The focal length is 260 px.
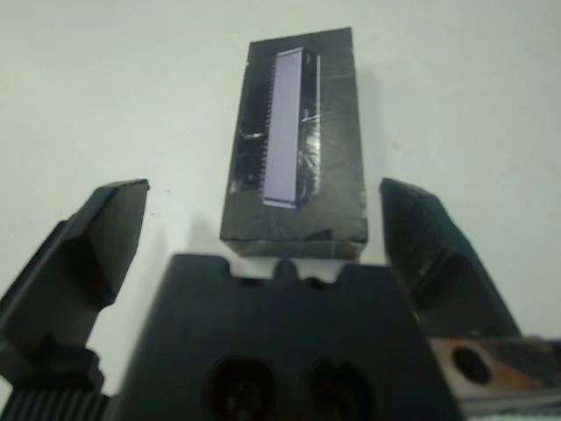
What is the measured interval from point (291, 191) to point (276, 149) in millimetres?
20

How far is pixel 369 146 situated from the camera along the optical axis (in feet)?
0.419

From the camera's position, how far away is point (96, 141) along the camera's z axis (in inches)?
6.72

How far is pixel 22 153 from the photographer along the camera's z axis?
18.4cm

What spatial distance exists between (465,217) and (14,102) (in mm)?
328

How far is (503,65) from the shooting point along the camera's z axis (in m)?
0.129

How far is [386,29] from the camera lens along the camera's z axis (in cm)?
15.5

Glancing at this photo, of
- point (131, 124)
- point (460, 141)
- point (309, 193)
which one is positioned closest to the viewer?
point (309, 193)

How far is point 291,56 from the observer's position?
125 millimetres

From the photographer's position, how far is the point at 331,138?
0.338 feet

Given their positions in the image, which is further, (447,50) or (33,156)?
(33,156)

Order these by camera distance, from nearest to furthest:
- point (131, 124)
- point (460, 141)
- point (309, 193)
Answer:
point (309, 193), point (460, 141), point (131, 124)

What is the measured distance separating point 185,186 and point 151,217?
2.4 cm

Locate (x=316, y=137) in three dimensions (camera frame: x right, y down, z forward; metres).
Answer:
(0.021, -0.030, 0.104)

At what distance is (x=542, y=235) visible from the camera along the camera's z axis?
0.319 ft

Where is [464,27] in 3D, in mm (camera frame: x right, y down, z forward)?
(114, -105, 143)

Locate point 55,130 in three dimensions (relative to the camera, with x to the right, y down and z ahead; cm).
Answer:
(-15.1, -5.9, 18.5)

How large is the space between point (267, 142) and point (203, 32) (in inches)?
5.52

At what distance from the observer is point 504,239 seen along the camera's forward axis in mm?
100

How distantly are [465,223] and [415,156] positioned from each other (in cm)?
3.6

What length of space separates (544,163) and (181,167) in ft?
0.567

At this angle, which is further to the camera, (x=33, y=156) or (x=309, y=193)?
(x=33, y=156)
